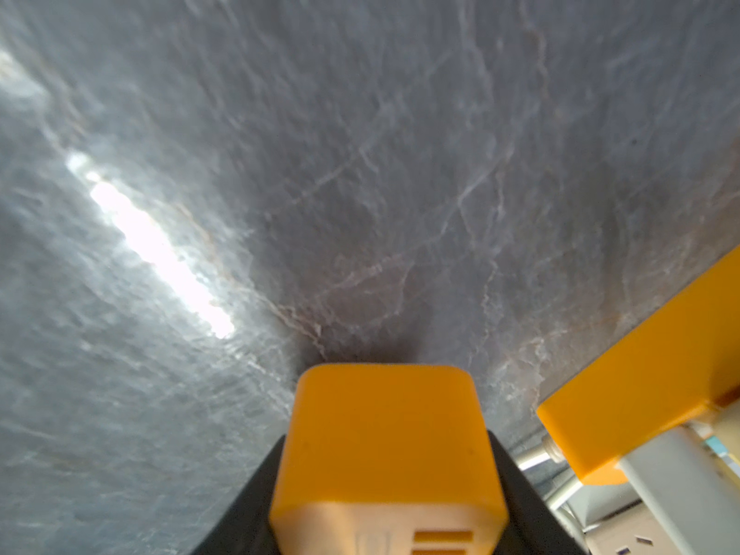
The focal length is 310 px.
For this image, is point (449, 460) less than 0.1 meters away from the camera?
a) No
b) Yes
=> b
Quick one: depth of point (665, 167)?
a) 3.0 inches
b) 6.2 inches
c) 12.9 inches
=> a
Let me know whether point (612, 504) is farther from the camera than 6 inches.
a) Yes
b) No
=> a
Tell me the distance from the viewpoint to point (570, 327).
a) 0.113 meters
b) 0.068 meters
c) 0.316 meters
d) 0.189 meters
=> a
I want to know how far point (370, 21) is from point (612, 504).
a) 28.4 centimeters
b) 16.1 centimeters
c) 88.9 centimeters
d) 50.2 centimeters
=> a
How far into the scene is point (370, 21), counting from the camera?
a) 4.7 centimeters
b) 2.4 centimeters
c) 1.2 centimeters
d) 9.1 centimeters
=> a
